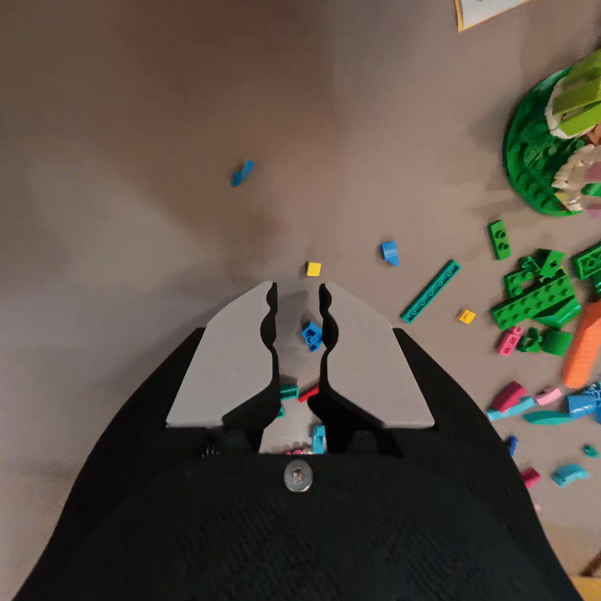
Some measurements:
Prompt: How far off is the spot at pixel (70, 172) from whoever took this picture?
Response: 12.8 cm

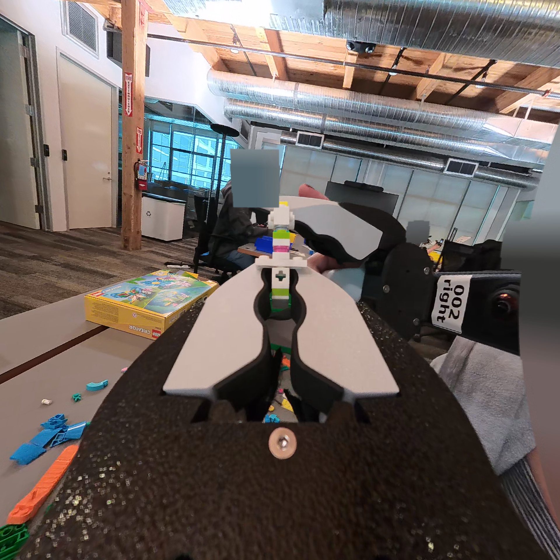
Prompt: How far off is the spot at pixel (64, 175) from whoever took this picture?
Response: 355.7 cm

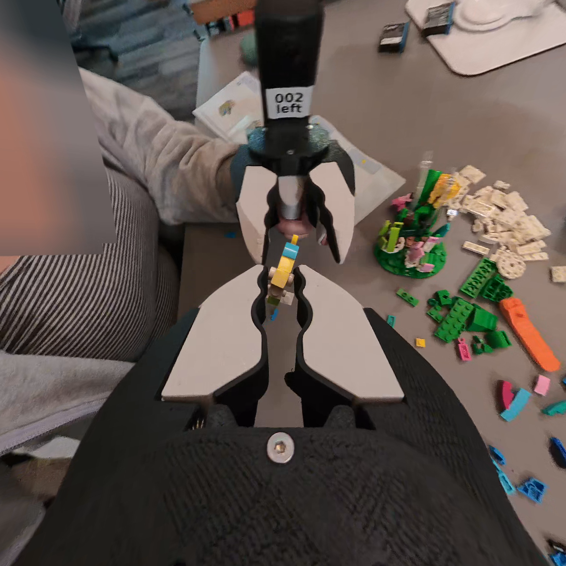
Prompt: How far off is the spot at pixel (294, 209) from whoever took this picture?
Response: 23.2 cm

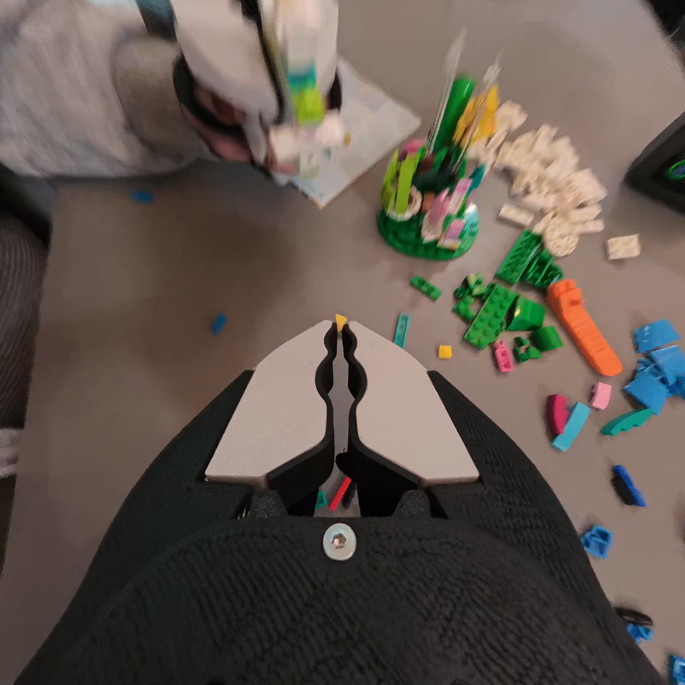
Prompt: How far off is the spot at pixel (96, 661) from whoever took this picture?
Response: 3.8 cm

